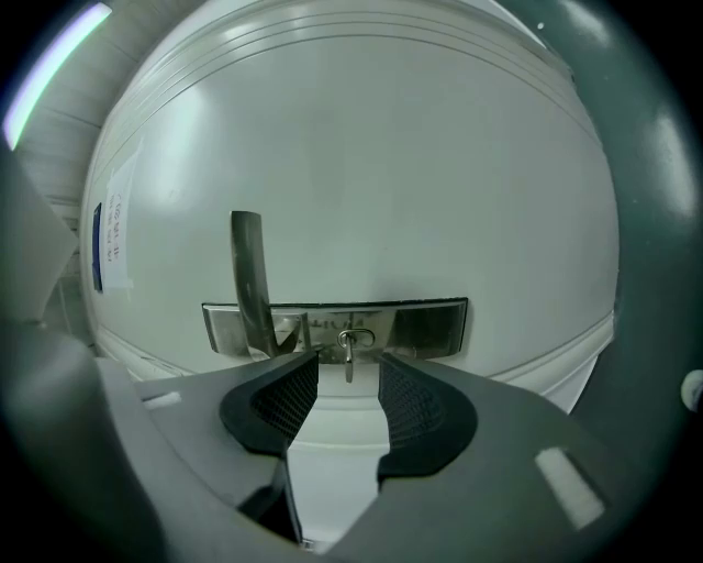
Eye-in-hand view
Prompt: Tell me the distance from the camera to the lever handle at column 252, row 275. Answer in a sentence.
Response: The distance between the camera and the lever handle at column 252, row 275 comes out to 11.6 cm.

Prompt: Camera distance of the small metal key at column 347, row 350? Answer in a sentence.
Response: Seen from the camera, the small metal key at column 347, row 350 lies at a depth of 15.6 cm.

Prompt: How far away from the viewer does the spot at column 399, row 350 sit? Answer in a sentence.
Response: Judging by eye, the spot at column 399, row 350 is 15.9 cm from the camera.

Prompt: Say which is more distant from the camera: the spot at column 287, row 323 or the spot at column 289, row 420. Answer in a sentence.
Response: As for the spot at column 287, row 323 and the spot at column 289, row 420, the farther away is the spot at column 287, row 323.

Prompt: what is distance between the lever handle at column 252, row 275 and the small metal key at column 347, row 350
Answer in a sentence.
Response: The Euclidean distance from the lever handle at column 252, row 275 to the small metal key at column 347, row 350 measures 11.1 cm.

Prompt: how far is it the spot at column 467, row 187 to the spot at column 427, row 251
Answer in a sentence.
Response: The spot at column 427, row 251 lies at a distance from the spot at column 467, row 187 of about 8.2 cm.

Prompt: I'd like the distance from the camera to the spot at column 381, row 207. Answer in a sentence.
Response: The z-distance from the camera to the spot at column 381, row 207 is 14.1 cm.

